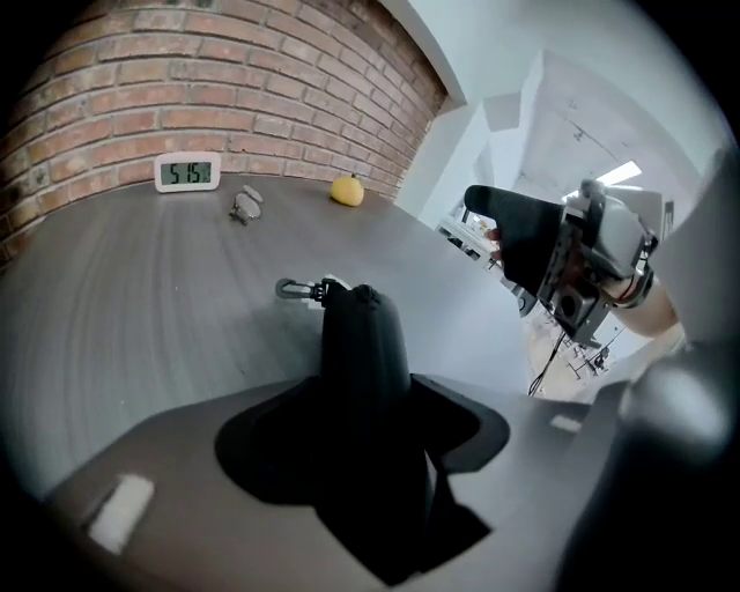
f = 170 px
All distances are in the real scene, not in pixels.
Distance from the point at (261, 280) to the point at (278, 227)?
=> approx. 5.0 inches
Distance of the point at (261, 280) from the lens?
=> approx. 6.7 inches
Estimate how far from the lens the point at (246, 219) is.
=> approx. 9.2 inches
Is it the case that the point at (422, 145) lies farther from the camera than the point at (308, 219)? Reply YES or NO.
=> YES
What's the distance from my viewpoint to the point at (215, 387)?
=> approx. 3.5 inches
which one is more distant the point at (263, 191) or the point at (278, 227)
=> the point at (263, 191)
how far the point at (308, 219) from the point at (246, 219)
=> approx. 4.5 inches
